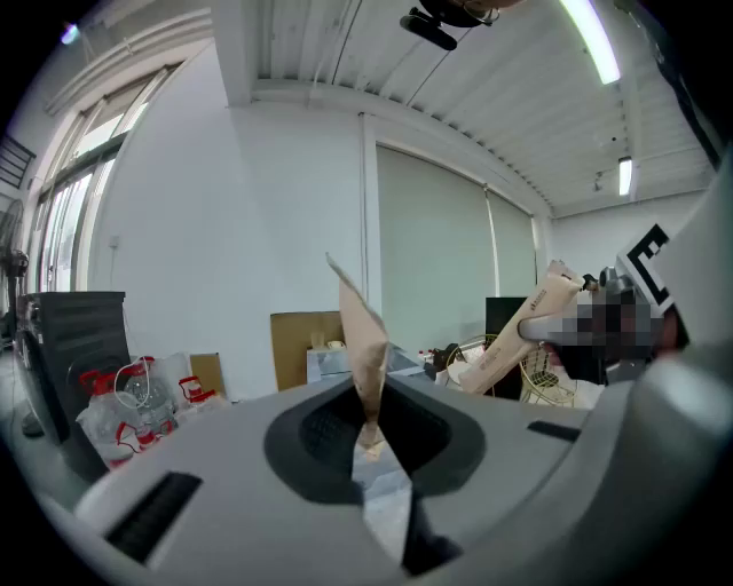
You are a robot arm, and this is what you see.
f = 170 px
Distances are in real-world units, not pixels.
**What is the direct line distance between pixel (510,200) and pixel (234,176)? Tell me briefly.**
About 11.7 ft, straight-line.

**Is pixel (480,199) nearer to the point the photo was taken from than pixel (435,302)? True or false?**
false

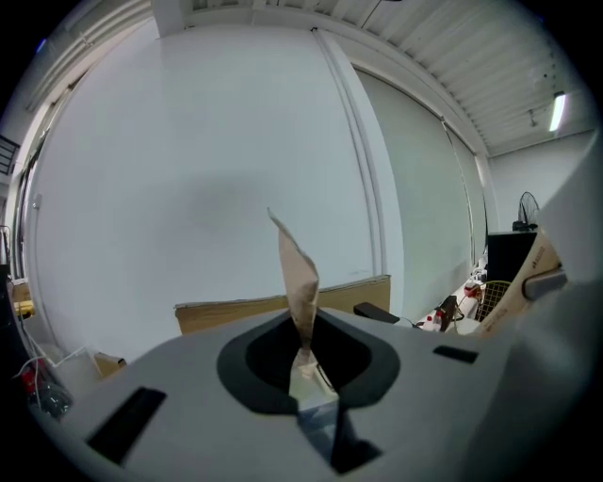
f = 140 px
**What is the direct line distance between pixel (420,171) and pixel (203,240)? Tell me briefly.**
About 4.0 ft, straight-line.

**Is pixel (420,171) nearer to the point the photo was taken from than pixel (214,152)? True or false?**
false

